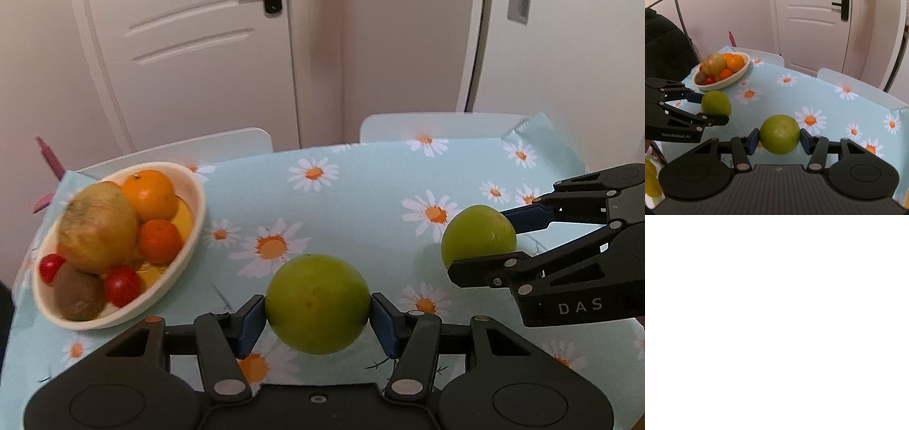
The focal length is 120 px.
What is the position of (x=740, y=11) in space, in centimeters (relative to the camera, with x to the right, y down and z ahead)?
(-32.9, -79.0, 80.6)

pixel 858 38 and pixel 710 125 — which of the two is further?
pixel 858 38

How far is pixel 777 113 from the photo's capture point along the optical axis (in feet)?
0.800

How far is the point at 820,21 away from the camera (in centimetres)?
88.4

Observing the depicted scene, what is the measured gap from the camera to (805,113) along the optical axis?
238 mm

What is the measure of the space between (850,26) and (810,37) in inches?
16.34

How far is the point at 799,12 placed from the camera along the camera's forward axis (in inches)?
36.79

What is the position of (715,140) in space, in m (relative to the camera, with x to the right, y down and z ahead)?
(-0.050, 0.030, 0.085)

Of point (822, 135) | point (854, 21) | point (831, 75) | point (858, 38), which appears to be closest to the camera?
point (822, 135)

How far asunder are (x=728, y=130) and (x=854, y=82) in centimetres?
29.5

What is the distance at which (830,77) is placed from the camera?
0.280 metres

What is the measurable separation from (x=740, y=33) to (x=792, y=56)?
654mm

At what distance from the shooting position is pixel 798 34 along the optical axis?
1104 millimetres

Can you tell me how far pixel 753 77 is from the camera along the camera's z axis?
33.9 cm

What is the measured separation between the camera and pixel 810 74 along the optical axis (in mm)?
1361

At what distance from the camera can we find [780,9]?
1.001m

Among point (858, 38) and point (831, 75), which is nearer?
point (831, 75)

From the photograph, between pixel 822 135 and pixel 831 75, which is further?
pixel 831 75

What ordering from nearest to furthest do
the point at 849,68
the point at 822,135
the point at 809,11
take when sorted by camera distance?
the point at 822,135 → the point at 809,11 → the point at 849,68

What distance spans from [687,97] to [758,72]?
227 mm

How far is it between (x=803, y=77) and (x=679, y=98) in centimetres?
28.3

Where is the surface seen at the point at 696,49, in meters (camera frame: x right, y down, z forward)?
(-0.592, -0.382, 0.683)

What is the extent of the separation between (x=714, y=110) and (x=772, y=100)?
0.132m
